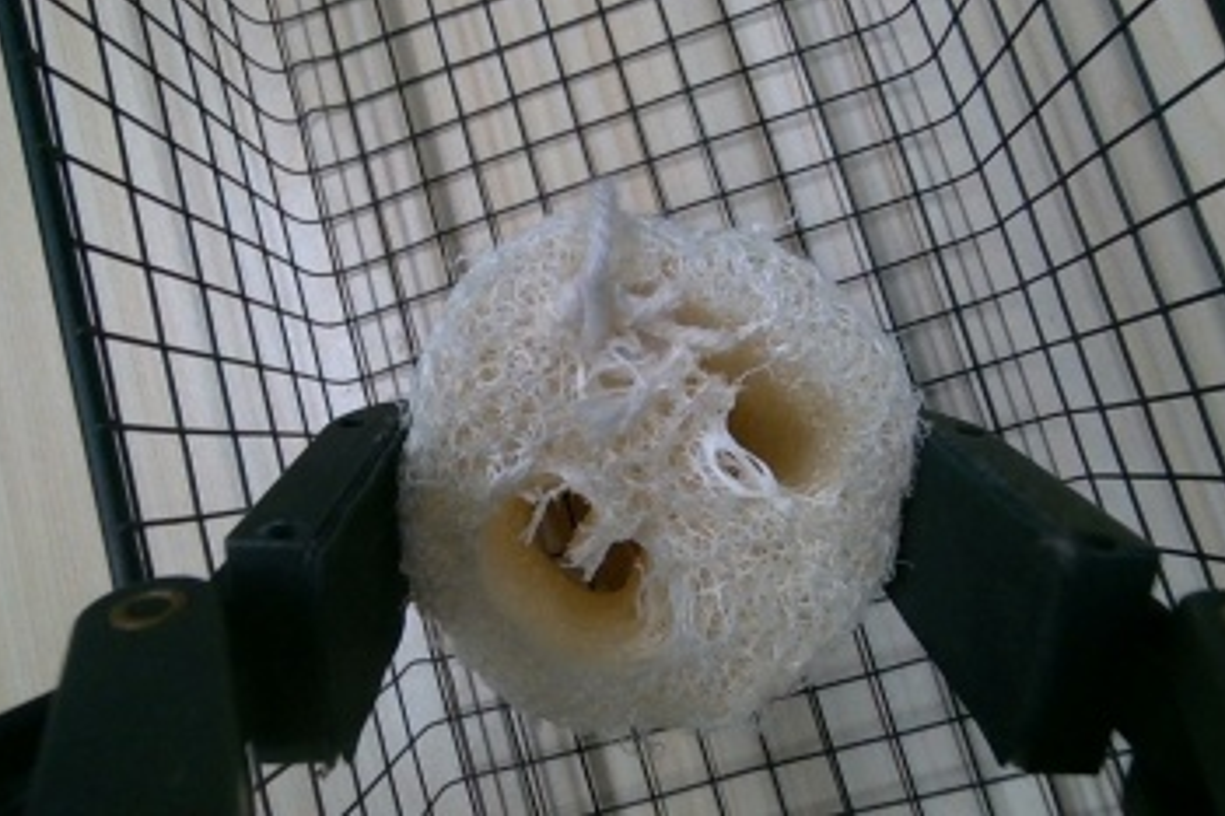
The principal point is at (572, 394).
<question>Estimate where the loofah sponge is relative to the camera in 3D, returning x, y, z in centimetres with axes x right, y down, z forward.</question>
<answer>0.8, 0.5, 7.3</answer>
